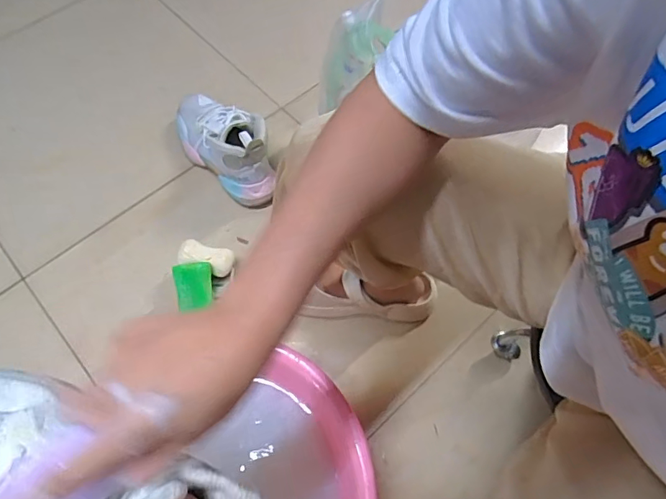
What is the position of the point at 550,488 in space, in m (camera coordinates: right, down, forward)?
(0.180, 0.198, 0.396)

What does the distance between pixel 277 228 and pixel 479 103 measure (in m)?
0.152

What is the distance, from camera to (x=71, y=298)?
80.4 centimetres

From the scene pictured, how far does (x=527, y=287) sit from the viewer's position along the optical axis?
0.502m

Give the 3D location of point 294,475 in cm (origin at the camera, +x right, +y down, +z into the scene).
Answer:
(-5.1, 29.9, 62.1)

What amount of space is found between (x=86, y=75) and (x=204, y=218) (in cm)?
47.4

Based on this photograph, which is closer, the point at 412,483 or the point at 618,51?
the point at 618,51

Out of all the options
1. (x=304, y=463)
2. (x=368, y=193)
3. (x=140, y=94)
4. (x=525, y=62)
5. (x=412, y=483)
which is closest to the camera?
(x=525, y=62)

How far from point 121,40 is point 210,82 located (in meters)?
0.218

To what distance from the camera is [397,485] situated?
2.319ft

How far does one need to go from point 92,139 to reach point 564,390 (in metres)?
0.997

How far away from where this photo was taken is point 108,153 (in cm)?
99.2

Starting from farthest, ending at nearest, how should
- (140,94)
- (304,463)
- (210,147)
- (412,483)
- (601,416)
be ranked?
1. (140,94)
2. (210,147)
3. (412,483)
4. (304,463)
5. (601,416)

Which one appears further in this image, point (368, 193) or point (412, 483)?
point (412, 483)

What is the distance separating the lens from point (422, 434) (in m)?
0.741

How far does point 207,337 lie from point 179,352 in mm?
17

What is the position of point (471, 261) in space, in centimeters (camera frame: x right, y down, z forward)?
(13.4, 1.2, 45.9)

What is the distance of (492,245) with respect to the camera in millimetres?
449

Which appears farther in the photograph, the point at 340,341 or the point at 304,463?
the point at 340,341

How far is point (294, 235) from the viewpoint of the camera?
30.3cm

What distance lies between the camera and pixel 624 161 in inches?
9.46

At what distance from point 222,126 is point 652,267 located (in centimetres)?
75.6

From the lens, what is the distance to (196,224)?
2.884 ft
